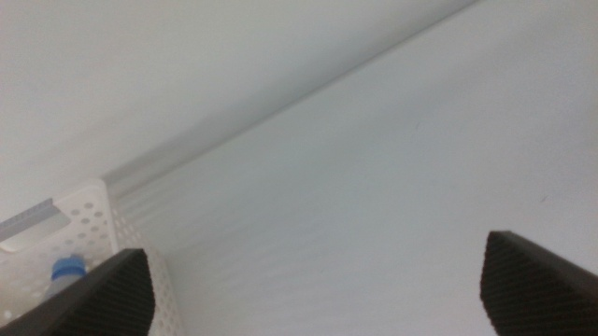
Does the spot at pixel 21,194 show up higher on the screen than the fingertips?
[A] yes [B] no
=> A
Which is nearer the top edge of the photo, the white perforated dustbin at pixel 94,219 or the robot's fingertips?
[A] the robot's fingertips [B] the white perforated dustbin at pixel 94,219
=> B
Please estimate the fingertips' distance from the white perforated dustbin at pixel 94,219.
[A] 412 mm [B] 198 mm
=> A
